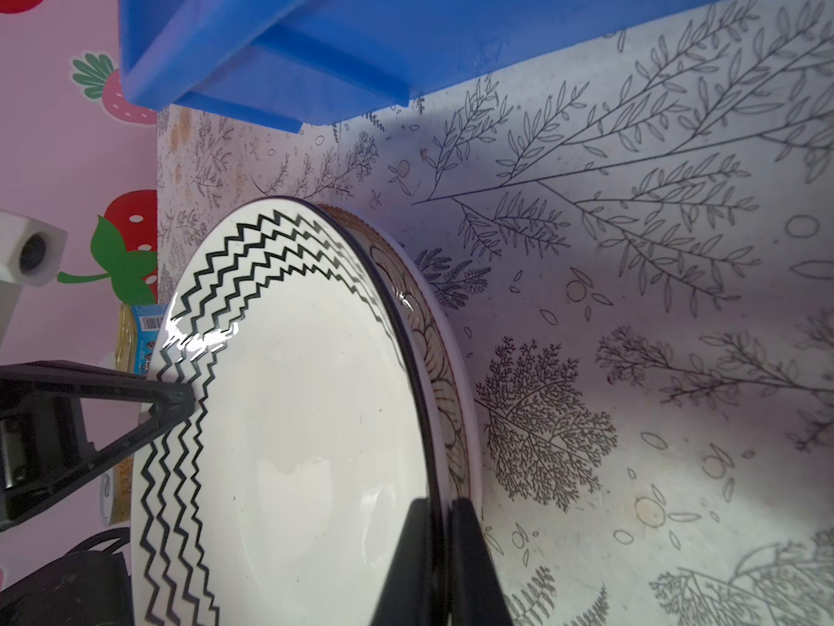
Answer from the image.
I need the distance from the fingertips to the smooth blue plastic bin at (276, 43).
5.6 inches
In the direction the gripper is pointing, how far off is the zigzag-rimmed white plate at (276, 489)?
2.9 inches
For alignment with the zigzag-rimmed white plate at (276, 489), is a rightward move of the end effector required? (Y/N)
N
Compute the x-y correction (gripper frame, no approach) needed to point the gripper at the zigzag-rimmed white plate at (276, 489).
left by 3.2 inches, down by 3.1 inches
